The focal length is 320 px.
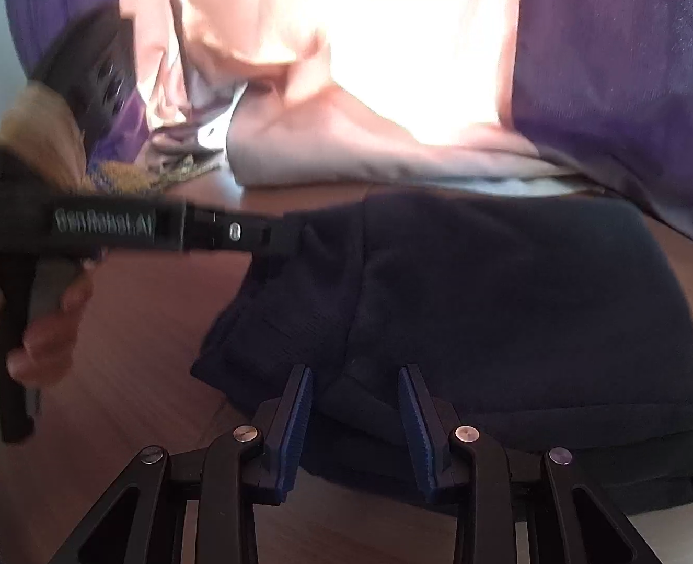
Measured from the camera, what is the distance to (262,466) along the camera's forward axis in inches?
2.67

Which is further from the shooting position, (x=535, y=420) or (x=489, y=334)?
(x=489, y=334)

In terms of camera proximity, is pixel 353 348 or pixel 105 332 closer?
pixel 353 348

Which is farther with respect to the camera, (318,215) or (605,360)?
(318,215)

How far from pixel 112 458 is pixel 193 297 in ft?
0.476

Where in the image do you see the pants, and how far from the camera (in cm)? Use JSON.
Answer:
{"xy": [497, 308], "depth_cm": 14.2}

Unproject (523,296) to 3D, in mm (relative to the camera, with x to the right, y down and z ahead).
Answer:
(87, 7, 140)

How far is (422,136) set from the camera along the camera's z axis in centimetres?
30.3

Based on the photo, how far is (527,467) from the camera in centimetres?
6.3

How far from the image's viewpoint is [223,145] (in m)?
0.439

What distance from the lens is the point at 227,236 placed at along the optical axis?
0.125 meters

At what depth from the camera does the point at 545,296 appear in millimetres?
138

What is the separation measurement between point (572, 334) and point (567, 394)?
0.102 ft

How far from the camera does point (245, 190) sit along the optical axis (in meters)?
0.347

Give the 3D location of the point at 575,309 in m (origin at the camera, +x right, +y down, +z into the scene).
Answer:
(0.115, 0.014, 0.132)

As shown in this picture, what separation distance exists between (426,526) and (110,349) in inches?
10.44

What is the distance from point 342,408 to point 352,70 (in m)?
0.303

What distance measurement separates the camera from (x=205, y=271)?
0.261 meters
